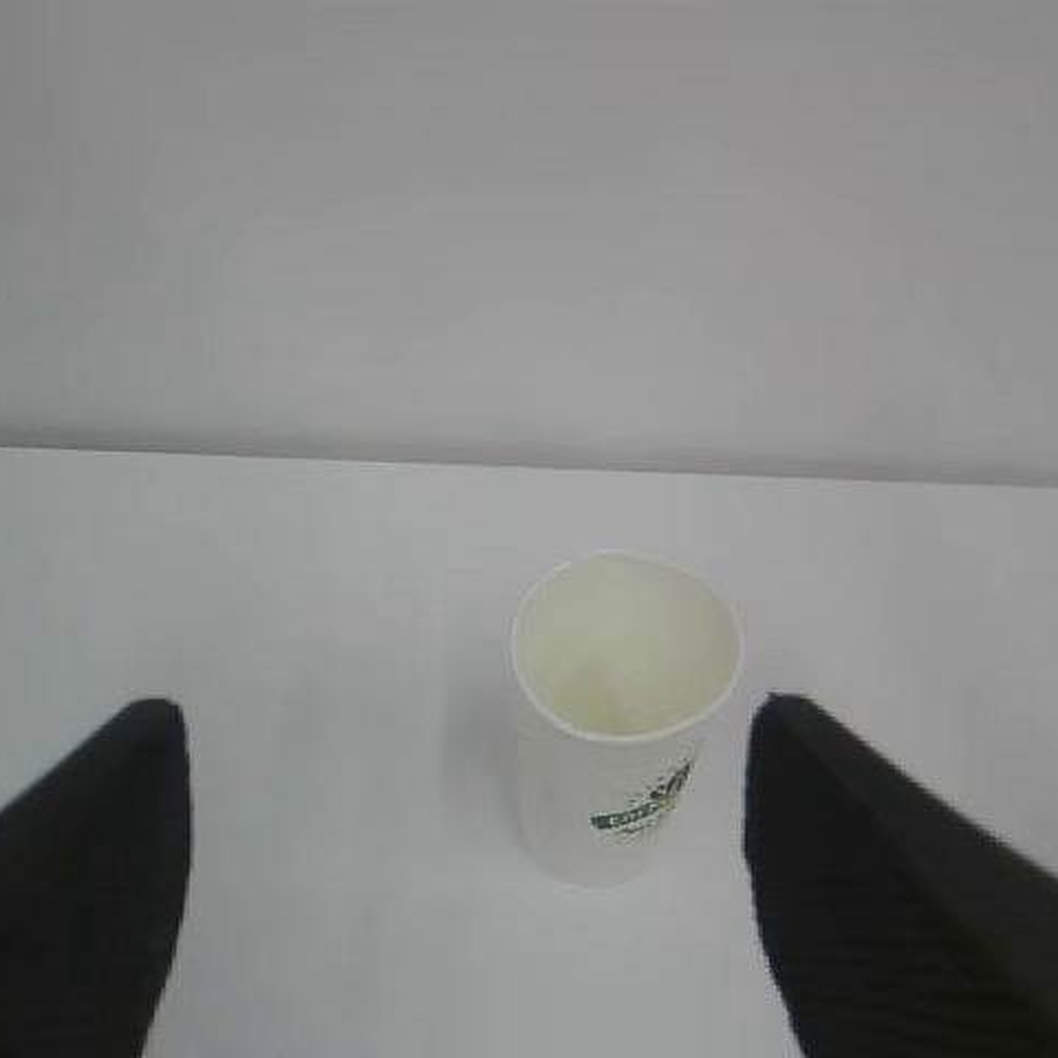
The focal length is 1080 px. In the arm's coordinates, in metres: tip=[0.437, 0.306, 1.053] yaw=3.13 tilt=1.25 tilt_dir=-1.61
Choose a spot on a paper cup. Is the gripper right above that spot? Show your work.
Paper cup: pixel (627, 649)
Where the gripper would land: below the image
Offset right in the image ≈ 0.086 m
Offset up in the image ≈ 0.228 m
Image right, in the arm's axes = (cos(yaw), sin(yaw)) = (cos(3.13), sin(3.13)) = (-1.000, 0.012)
Image up, in the arm's axes = (-sin(yaw), cos(yaw)) = (-0.012, -1.000)
Move = offset right × image right + offset up × image up = 0.086 × (-1.000, 0.012) + 0.228 × (-0.012, -1.000) = (-0.089, -0.227) m
Target = tip + move = (0.437, 0.306) + (-0.089, -0.227) = (0.348, 0.079) m
Distance to move = √((-0.089)² + (-0.227)²) = 0.244 m
Lined up (within 0.02 m)? 0.244 ≥ 0.02, so no
